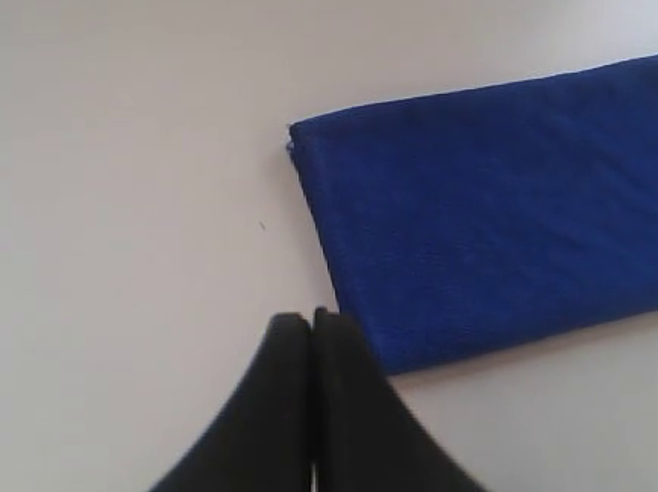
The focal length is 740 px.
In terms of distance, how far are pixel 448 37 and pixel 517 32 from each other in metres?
0.054

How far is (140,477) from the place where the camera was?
0.375 meters

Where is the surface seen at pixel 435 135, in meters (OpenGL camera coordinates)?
(0.069, 0.071, -0.477)

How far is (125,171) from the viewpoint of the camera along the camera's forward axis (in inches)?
18.07

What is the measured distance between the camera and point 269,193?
0.459 metres

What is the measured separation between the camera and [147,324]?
41.2cm

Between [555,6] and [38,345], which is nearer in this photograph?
[38,345]

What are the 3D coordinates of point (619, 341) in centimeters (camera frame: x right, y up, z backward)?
(16.1, -5.2, -43.2)

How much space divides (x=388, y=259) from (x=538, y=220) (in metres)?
0.097

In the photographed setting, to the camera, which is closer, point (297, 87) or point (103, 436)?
point (103, 436)

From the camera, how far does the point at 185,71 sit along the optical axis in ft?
1.649

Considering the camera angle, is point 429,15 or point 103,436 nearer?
point 103,436

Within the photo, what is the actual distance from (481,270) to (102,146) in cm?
24.6

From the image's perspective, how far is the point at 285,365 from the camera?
0.099 meters

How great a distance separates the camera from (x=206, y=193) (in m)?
0.456

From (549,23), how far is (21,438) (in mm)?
452

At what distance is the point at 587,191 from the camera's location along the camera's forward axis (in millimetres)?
470

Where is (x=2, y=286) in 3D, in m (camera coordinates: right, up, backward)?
(-0.183, -0.023, -0.418)

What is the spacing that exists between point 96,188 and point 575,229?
11.45 inches

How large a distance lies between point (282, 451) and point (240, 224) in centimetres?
37.0

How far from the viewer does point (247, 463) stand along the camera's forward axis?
0.078 meters
